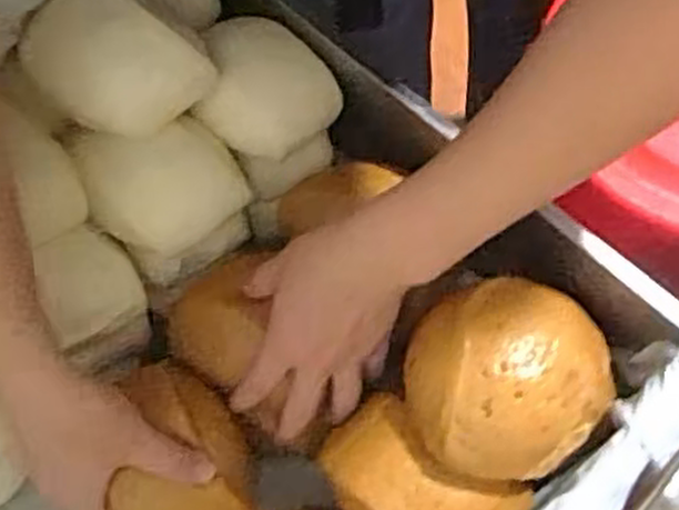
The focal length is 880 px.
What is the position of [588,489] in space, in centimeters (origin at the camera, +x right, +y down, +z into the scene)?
(13.4, 12.6, 46.7)

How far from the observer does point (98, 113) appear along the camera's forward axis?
520mm

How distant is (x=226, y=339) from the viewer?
21.85 inches

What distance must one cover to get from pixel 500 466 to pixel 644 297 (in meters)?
0.130

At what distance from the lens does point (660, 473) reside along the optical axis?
47.2 centimetres

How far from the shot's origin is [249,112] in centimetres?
56.4

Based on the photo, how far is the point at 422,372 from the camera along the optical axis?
495 mm

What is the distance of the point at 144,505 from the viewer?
1.729 ft

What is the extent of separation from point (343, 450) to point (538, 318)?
14.1 centimetres

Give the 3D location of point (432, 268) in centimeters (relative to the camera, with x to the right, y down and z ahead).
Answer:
(4.9, 0.7, 46.3)

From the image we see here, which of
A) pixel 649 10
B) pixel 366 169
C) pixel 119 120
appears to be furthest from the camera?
pixel 366 169

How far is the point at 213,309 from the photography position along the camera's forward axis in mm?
560

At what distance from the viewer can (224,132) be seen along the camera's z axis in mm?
563

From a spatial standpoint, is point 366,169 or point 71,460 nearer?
point 71,460

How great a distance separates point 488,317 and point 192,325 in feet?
0.630

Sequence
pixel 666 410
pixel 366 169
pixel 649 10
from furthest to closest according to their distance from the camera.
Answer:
pixel 366 169, pixel 666 410, pixel 649 10

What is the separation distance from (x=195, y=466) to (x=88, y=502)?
0.212 ft

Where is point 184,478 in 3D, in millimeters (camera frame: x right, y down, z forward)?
(-89, 129, 518)

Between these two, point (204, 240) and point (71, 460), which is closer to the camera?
point (71, 460)

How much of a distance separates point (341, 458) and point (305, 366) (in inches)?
2.37

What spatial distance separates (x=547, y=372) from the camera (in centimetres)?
46.9

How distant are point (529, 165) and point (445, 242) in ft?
0.207

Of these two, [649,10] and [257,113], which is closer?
[649,10]
